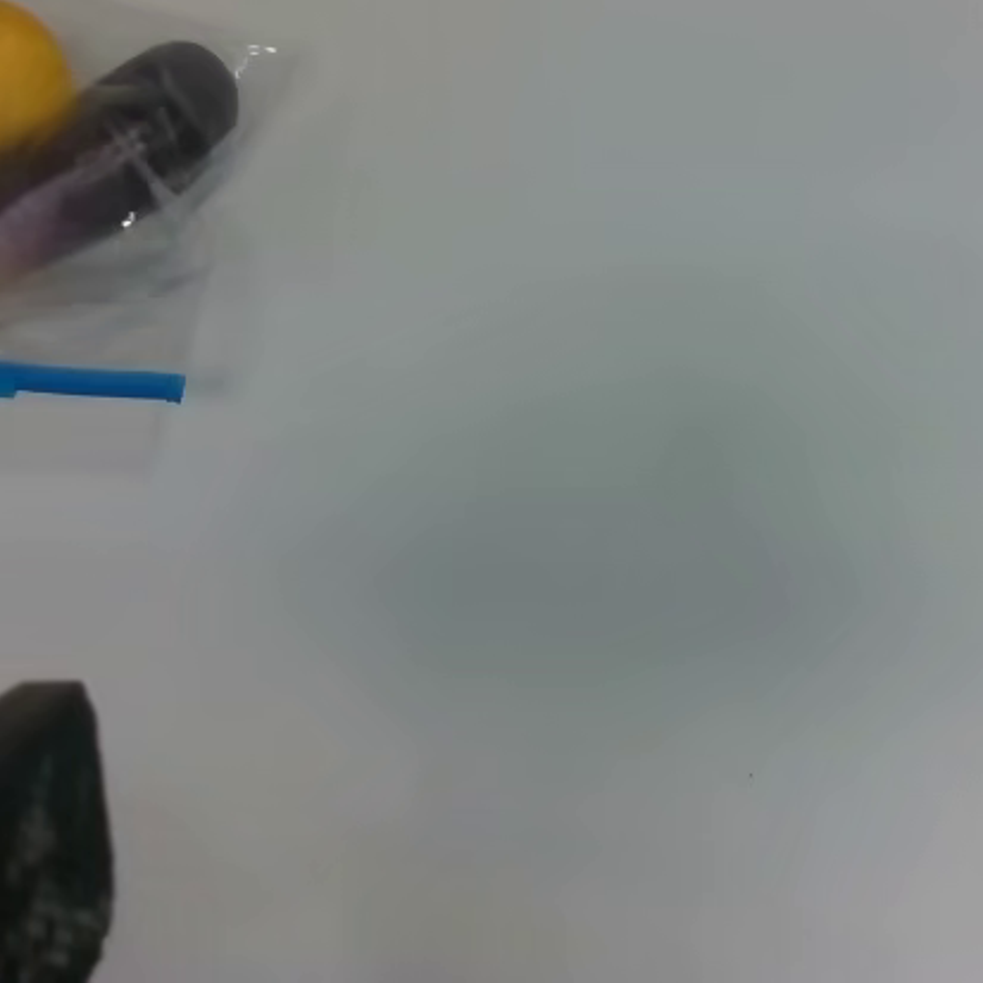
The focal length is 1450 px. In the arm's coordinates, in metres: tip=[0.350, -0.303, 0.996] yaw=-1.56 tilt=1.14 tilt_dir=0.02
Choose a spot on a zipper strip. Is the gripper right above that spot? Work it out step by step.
Zipper strip: pixel (10, 379)
Where the gripper would land: below the image
Gap right in the image ≈ -0.173 m
Gap up in the image ≈ 0.243 m
Image right, in the arm's axes = (cos(yaw), sin(yaw)) = (cos(-1.56), sin(-1.56)) = (0.011, -1.000)
Image up, in the arm's axes = (-sin(yaw), cos(yaw)) = (1.000, 0.011)
Move = gap right × image right + gap up × image up = -0.173 × (0.011, -1.000) + 0.243 × (1.000, 0.011) = (0.241, 0.176) m
New position = tip + move = (0.350, -0.303) + (0.241, 0.176) = (0.591, -0.127) m
Distance to move = √(0.241² + 0.176²) = 0.298 m
Lined up (within 0.02 m)? 0.298 ≥ 0.02, so no
